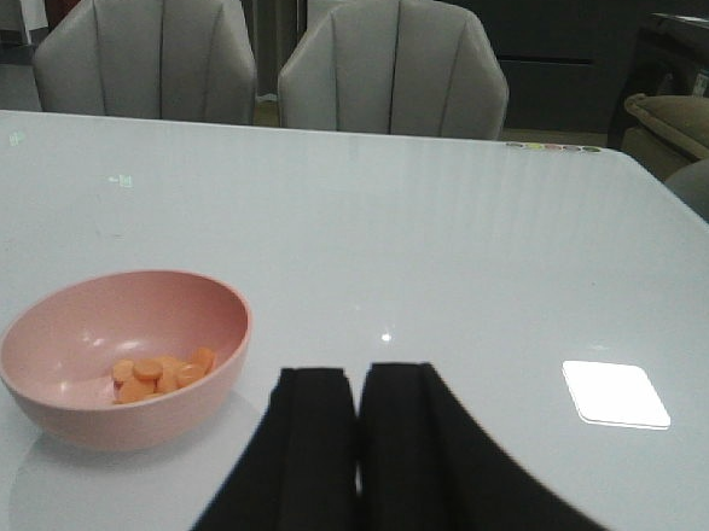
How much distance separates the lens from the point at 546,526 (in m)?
0.072

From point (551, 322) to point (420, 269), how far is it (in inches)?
4.69

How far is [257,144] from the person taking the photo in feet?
2.679

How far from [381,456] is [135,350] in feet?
1.066

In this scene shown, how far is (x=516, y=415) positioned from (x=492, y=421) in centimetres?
1.7

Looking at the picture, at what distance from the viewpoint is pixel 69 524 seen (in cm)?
29.0

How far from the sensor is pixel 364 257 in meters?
0.543

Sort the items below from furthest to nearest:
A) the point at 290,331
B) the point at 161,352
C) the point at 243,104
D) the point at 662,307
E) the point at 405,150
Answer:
the point at 243,104 → the point at 405,150 → the point at 662,307 → the point at 290,331 → the point at 161,352

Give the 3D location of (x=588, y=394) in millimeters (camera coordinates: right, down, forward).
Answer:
(153, 84, 397)

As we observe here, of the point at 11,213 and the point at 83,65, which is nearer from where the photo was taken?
the point at 11,213

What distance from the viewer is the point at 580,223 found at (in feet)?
2.087

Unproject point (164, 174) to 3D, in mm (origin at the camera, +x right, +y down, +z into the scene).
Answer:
(-225, -108, 701)

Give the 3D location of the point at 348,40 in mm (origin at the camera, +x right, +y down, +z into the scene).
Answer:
(-13, -473, 1238)

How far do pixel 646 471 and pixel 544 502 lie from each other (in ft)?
1.022

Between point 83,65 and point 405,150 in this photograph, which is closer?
point 405,150

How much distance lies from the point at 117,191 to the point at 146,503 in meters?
0.432

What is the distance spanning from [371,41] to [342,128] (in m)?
0.190

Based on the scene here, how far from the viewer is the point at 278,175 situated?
718 mm

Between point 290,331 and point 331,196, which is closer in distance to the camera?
point 290,331

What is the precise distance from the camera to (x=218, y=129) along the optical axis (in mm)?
870

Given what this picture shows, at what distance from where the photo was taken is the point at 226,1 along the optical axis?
1276mm

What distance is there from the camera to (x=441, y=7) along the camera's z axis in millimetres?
1230

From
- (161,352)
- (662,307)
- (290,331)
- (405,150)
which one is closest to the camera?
(161,352)
